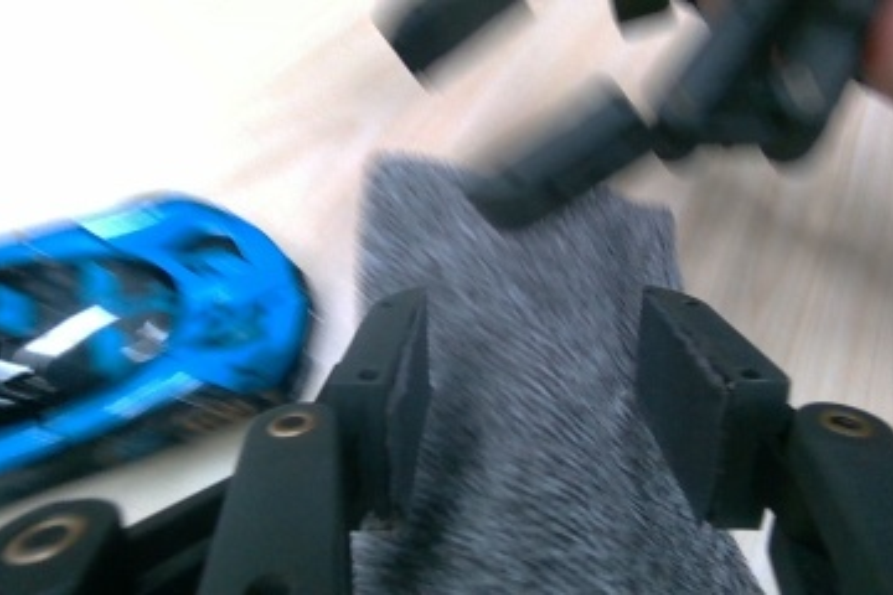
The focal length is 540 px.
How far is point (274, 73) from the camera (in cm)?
22.5
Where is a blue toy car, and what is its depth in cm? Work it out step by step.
Pixel: (132, 311)
Edge pixels: (74, 223), (148, 452)
Apparent size = √((148 − 74)² + (452 − 223)²) = 241 px
True size ≈ 6.6 cm
Depth = focal length × true size / apparent size = 540 × 6.6 / 241 = 14.8 cm
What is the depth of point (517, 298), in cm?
18.2
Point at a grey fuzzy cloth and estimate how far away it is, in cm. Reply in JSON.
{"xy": [549, 514], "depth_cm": 14.3}
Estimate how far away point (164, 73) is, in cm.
21.5
